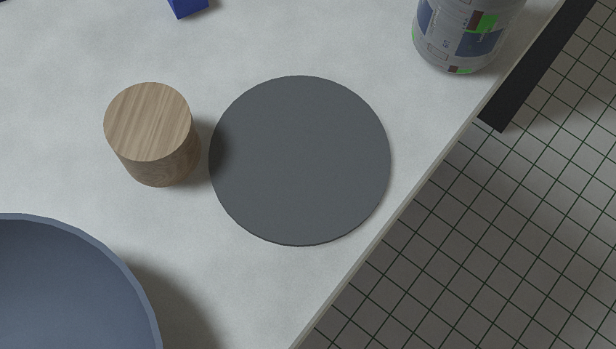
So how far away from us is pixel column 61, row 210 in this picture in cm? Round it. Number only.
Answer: 35
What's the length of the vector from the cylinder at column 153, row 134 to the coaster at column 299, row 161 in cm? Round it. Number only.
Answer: 8
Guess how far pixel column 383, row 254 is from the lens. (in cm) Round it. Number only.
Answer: 123
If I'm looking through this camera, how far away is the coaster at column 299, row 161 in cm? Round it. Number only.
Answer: 36
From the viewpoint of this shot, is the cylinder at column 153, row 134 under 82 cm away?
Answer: yes
